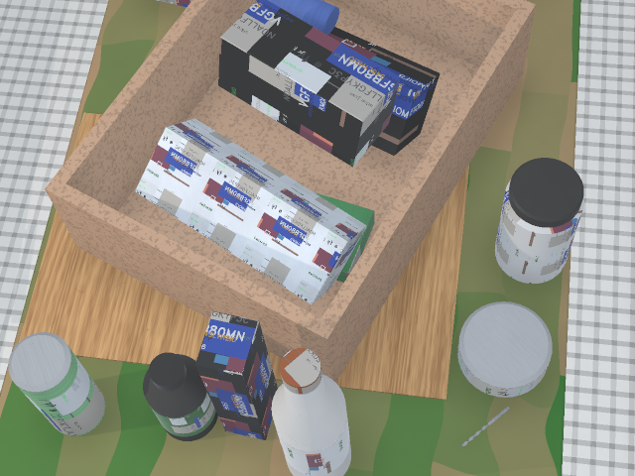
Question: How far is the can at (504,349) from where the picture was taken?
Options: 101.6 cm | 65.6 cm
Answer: 101.6 cm

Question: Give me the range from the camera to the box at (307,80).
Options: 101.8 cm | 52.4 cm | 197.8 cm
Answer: 101.8 cm

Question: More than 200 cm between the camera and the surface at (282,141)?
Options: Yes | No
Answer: No

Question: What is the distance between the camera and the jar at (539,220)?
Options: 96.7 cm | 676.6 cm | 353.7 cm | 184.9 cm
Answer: 96.7 cm

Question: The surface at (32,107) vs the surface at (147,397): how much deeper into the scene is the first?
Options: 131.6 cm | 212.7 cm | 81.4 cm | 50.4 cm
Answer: 131.6 cm

